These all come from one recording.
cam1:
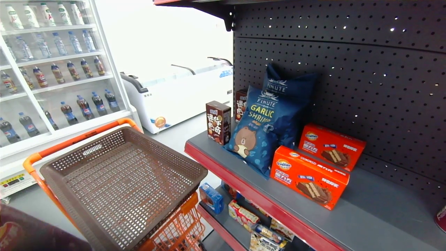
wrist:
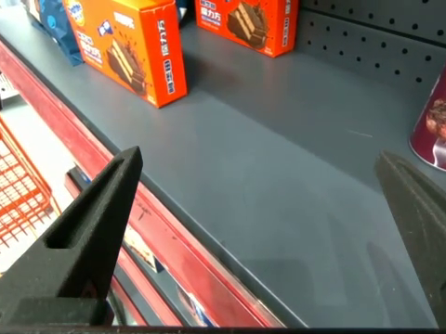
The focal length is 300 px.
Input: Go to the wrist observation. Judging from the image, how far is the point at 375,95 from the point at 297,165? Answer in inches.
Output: 6.0 inches.
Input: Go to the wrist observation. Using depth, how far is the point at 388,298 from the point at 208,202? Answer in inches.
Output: 5.9 inches.
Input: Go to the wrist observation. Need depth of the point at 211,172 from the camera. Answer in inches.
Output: 11.1 inches.
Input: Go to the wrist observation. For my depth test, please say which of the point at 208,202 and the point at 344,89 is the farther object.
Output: The point at 344,89.
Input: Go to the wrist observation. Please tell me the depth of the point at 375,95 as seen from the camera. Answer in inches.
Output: 13.7 inches.
